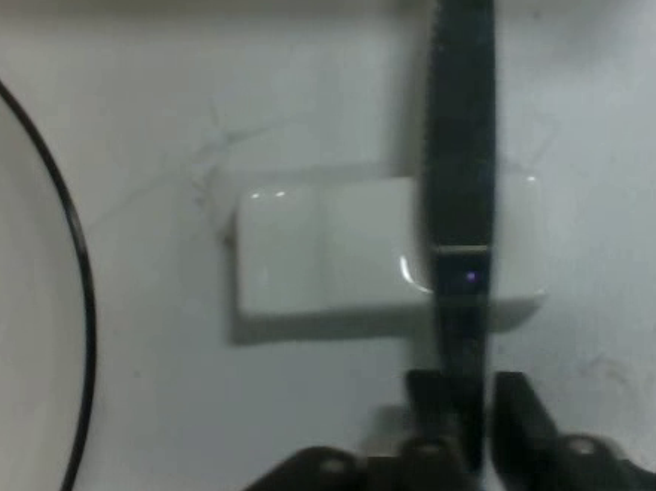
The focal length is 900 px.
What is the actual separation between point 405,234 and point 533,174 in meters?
0.03

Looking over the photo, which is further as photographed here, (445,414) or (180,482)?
(180,482)

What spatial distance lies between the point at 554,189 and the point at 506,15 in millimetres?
48

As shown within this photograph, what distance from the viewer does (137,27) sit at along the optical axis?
0.787 ft

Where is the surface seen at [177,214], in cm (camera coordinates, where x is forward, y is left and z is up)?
(23.2, 3.9, 0.8)

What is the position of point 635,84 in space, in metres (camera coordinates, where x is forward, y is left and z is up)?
(0.236, -0.080, 0.042)

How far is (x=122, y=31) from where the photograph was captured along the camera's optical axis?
240 millimetres

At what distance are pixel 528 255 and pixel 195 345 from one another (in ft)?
0.28

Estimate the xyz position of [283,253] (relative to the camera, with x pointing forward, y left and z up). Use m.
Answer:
(0.214, 0.011, -0.002)

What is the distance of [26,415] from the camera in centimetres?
21.7

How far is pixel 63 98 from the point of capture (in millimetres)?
237

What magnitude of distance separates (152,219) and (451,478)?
5.08 inches

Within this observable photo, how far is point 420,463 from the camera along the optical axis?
13.1 cm

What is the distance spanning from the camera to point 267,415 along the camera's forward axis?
0.22m

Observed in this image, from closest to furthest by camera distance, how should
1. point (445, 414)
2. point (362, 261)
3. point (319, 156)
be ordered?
1. point (445, 414)
2. point (362, 261)
3. point (319, 156)

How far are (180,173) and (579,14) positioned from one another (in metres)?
0.11

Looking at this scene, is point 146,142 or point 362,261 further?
point 146,142

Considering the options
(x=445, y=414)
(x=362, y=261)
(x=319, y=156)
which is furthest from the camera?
(x=319, y=156)

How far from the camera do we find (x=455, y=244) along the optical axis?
20.6 cm

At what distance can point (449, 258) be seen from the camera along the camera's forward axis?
0.676 feet

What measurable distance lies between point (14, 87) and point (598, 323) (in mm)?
162

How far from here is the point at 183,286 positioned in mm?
229

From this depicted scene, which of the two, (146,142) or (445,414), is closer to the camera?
(445,414)
